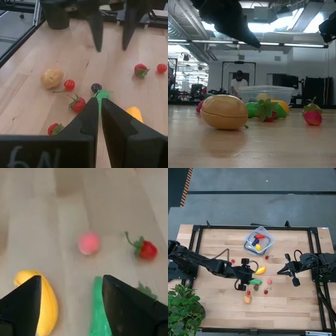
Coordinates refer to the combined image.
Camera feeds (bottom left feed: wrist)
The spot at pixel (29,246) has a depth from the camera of 30.7 cm.
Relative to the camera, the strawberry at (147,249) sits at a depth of 25.5 cm.
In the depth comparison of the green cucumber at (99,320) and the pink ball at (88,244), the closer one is the green cucumber.
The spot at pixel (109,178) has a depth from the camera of 34.8 cm.
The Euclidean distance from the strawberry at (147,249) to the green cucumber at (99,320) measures 10.7 cm.
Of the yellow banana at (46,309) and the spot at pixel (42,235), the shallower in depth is the yellow banana at (46,309).
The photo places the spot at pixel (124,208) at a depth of 31.3 cm.
